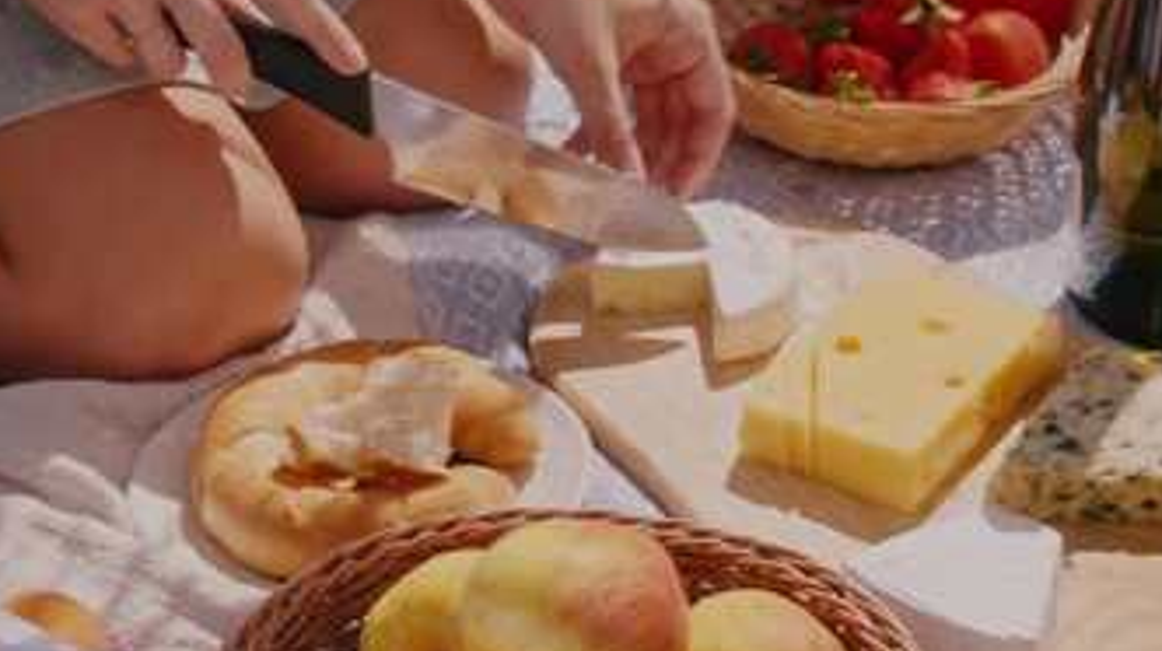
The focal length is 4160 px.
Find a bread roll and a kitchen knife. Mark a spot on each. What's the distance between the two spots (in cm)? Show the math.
Bread roll: at (344, 505), depth ≈ 197.2 cm
Kitchen knife: at (474, 155), depth ≈ 211.6 cm
Gap across the image ≈ 17.8 cm
Depth gap = 211.6 - 197.2 = 14.4 cm
Straight-line distance = √(gap across the image² + depth gap²) = √(17.8² + 14.4²) = 22.9 cm
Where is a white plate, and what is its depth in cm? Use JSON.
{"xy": [236, 579], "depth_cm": 199.4}
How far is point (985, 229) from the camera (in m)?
2.312
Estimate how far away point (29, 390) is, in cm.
209.6
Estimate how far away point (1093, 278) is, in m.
2.163
